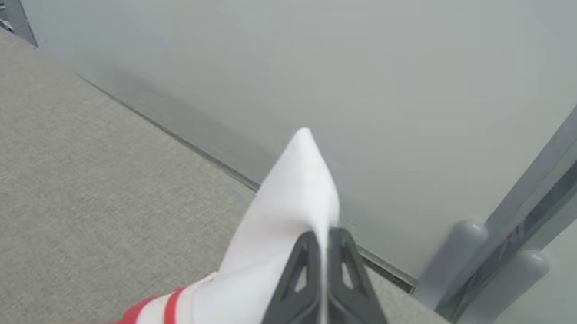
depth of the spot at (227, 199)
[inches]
The depth is 11.0in.
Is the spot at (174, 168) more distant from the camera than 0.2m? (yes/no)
yes
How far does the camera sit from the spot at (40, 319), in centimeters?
Roughly 18.6cm from the viewpoint.
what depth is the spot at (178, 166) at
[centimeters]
I'd say 30.0cm.
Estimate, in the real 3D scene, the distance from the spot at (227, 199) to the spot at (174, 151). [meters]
About 0.066m, straight-line.
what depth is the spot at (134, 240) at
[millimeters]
The spot at (134, 240) sits about 233mm away.
